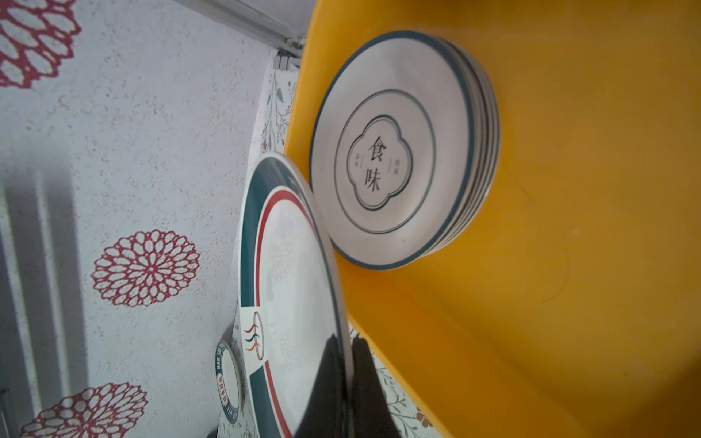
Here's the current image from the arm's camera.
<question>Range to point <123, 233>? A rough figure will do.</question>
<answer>About 44 cm.</answer>
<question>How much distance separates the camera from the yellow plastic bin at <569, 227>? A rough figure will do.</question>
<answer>About 15 cm.</answer>
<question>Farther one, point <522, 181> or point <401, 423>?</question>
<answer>Point <401, 423>.</answer>
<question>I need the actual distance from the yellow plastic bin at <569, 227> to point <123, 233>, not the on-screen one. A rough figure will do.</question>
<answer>About 62 cm.</answer>
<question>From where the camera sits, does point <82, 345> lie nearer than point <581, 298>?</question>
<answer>No.</answer>
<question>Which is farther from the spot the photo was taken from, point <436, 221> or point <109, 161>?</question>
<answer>Point <109, 161>.</answer>
